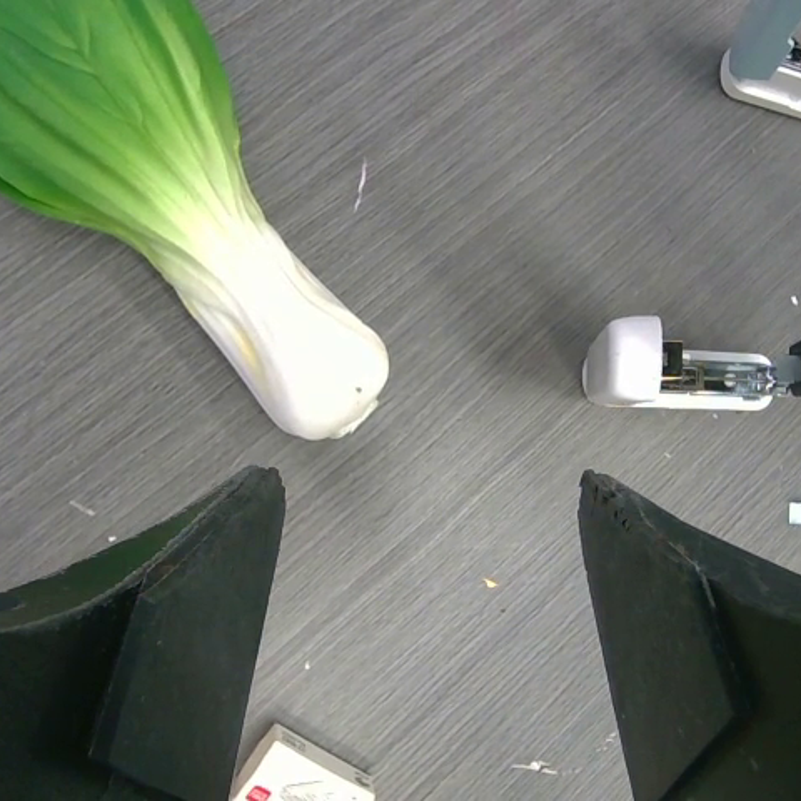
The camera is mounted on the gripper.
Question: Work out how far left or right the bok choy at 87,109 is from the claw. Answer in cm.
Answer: 11.5 to the left

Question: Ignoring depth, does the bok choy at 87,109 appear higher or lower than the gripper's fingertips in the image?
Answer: higher

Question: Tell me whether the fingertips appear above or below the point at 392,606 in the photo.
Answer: above

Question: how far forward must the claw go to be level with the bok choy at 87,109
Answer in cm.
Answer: 13.5

